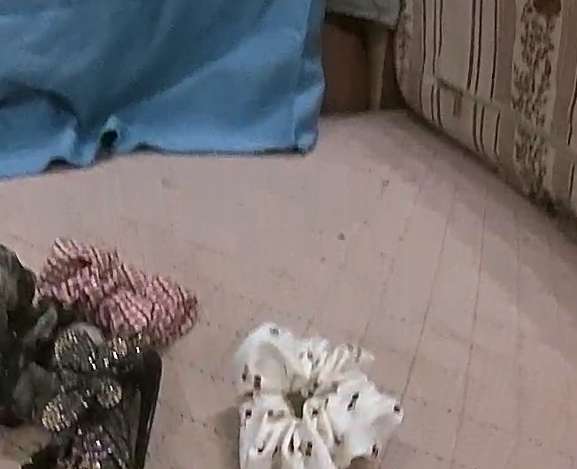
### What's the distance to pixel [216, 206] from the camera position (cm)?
45.6cm

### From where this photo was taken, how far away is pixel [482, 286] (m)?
0.394m

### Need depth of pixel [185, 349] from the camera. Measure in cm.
30.7cm

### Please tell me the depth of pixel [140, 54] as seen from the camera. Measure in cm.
56.2cm

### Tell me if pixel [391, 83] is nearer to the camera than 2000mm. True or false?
True

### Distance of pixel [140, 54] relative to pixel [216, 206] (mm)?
228mm

